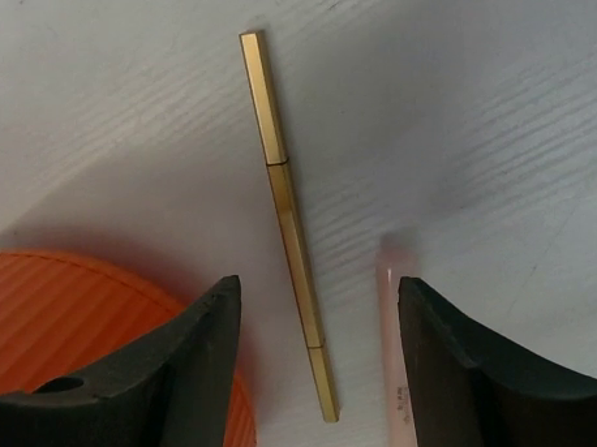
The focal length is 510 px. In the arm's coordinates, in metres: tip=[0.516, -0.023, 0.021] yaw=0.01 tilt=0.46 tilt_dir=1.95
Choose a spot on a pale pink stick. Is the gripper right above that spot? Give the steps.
Pale pink stick: at (395, 378)
Spot straight below the gripper: (332, 245)
Gap right in the image ≈ 0.024 m
Gap up in the image ≈ -0.055 m
Image right, in the arm's axes = (cos(yaw), sin(yaw)) = (cos(0.01), sin(0.01)) = (1.000, 0.010)
Image up, in the arm's axes = (-sin(yaw), cos(yaw)) = (-0.010, 1.000)
Move = gap right * image right + gap up * image up = 0.024 * (1.000, 0.010) + (-0.055) * (-0.010, 1.000) = (0.025, -0.055) m
Target = tip + move = (0.516, -0.023) + (0.025, -0.055) = (0.541, -0.078) m
Distance to move = sqrt(0.025^2 + (-0.055)^2) = 0.060 m
Lined up (within 0.02 m)? 0.060 >= 0.02, so no
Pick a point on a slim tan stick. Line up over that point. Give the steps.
Slim tan stick: at (284, 209)
Spot straight below the gripper: (332, 245)
Gap right in the image ≈ -0.015 m
Gap up in the image ≈ 0.015 m
Image right, in the arm's axes = (cos(yaw), sin(yaw)) = (cos(0.01), sin(0.01)) = (1.000, 0.010)
Image up, in the arm's axes = (-sin(yaw), cos(yaw)) = (-0.010, 1.000)
Move = gap right * image right + gap up * image up = -0.015 * (1.000, 0.010) + 0.015 * (-0.010, 1.000) = (-0.015, 0.015) m
Target = tip + move = (0.516, -0.023) + (-0.015, 0.015) = (0.501, -0.008) m
Distance to move = sqrt((-0.015)^2 + 0.015^2) = 0.021 m
Lined up before moving (within 0.02 m)? 0.021 >= 0.02, so no
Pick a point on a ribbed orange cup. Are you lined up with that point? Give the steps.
Ribbed orange cup: at (31, 312)
Spot straight below the gripper: (332, 245)
Gap right in the image ≈ -0.080 m
Gap up in the image ≈ -0.003 m
Image right, in the arm's axes = (cos(yaw), sin(yaw)) = (cos(0.01), sin(0.01)) = (1.000, 0.010)
Image up, in the arm's axes = (-sin(yaw), cos(yaw)) = (-0.010, 1.000)
Move = gap right * image right + gap up * image up = -0.080 * (1.000, 0.010) + (-0.003) * (-0.010, 1.000) = (-0.080, -0.004) m
Target = tip + move = (0.516, -0.023) + (-0.080, -0.004) = (0.436, -0.027) m
Distance to move = sqrt((-0.080)^2 + (-0.004)^2) = 0.080 m
Lined up (within 0.02 m)? 0.080 >= 0.02, so no
